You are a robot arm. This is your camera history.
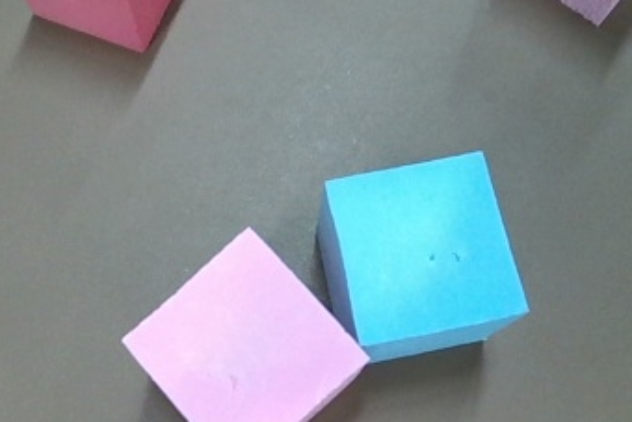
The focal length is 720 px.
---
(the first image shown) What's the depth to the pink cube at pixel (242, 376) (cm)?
24 cm

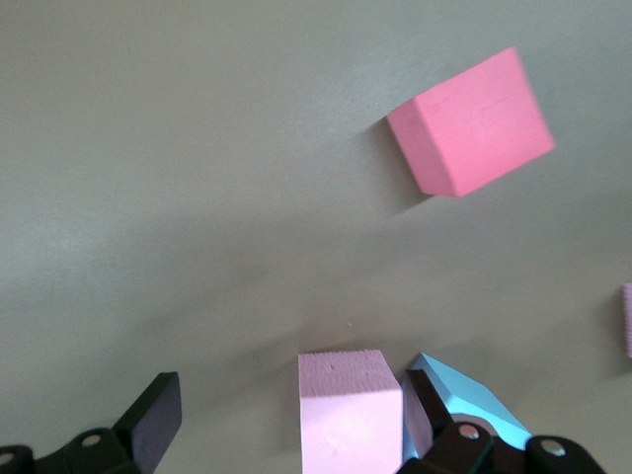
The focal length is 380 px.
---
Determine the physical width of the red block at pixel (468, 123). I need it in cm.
8 cm

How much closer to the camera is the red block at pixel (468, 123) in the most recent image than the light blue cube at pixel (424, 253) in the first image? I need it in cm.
5 cm

